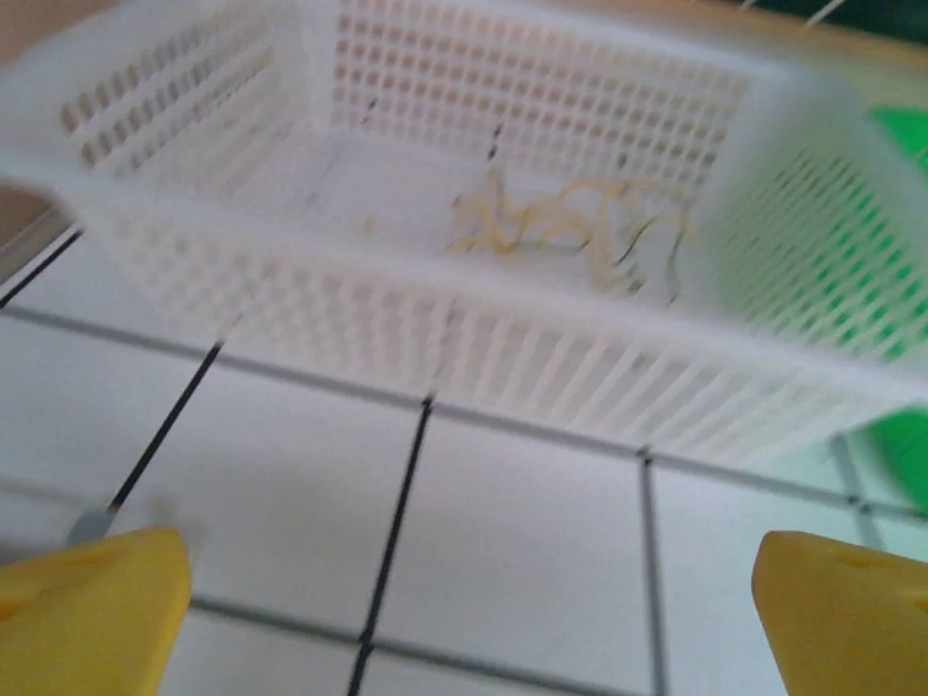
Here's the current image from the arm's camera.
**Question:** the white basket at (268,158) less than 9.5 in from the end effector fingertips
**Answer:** No

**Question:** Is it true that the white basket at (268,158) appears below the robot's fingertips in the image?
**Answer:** No

